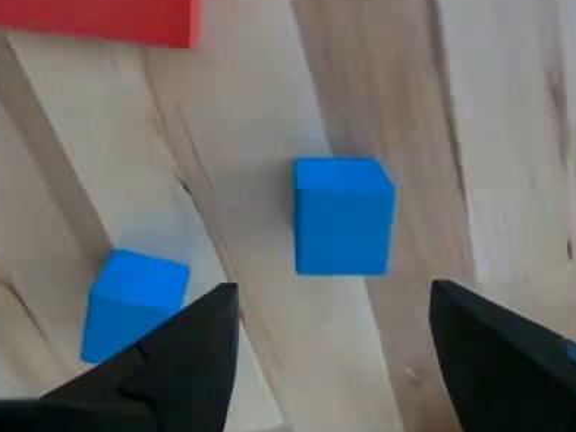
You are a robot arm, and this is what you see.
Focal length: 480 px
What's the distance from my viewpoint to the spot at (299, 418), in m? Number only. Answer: 0.222
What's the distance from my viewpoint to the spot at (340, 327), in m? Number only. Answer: 0.201
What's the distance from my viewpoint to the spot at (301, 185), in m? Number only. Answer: 0.147
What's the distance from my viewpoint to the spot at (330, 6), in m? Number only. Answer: 0.149
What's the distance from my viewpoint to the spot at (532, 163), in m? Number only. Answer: 0.172
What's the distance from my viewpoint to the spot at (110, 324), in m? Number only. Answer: 0.166
